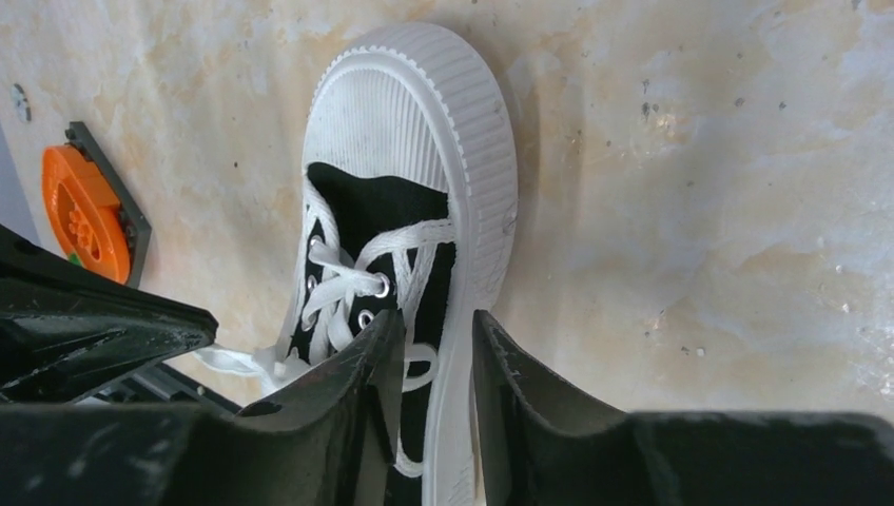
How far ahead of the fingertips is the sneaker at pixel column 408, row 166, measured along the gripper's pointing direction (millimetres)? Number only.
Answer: 35
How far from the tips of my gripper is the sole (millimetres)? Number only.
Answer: 84
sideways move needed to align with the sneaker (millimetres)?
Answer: 8 left
